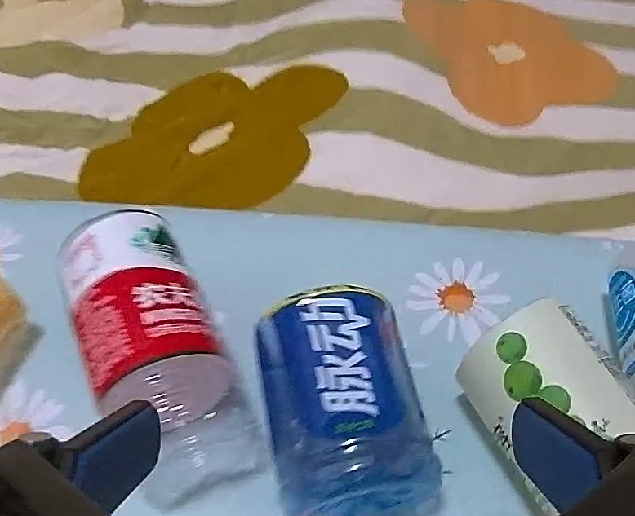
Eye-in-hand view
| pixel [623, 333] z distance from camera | 26.3 centimeters |
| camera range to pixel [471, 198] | 57.4 centimeters |
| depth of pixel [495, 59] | 72.9 centimeters |
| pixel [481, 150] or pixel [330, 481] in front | pixel [330, 481] |
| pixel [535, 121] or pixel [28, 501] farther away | pixel [535, 121] |
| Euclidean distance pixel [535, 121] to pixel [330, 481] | 58.4 centimeters |
